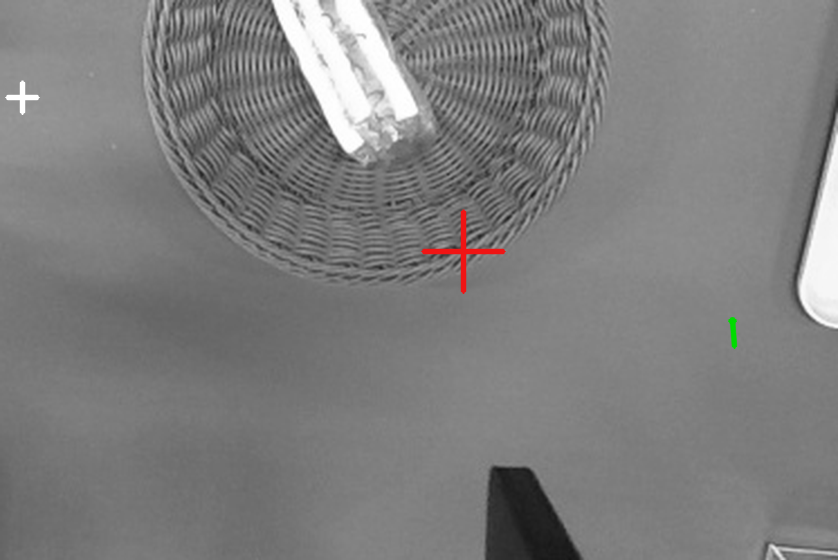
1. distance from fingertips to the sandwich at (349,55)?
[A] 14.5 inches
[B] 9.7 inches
A
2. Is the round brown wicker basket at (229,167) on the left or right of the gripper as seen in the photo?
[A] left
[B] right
A
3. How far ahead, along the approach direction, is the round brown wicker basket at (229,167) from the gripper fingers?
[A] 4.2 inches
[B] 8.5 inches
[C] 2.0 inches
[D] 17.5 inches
D
